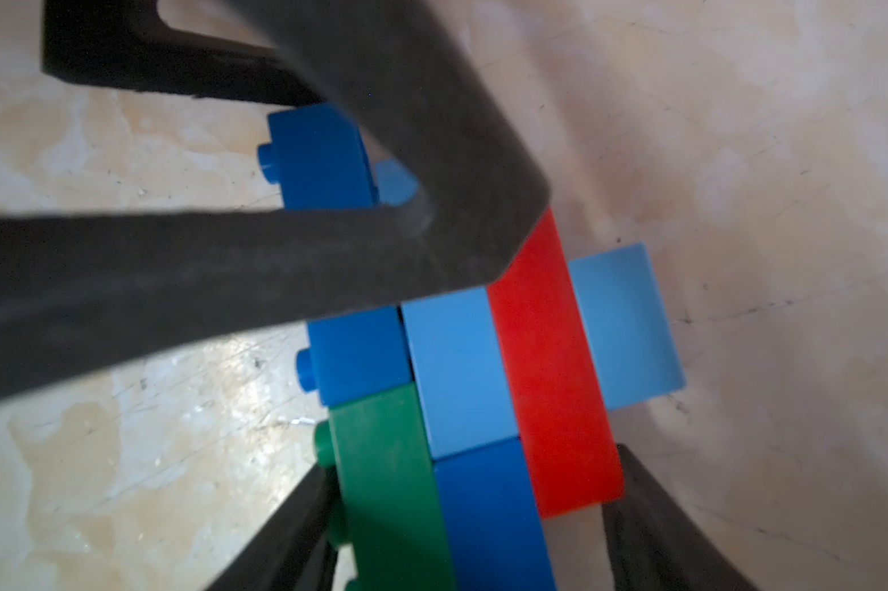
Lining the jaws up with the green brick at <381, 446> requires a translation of 19 mm to the left and 19 mm up.
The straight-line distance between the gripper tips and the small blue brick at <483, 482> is 18 mm.
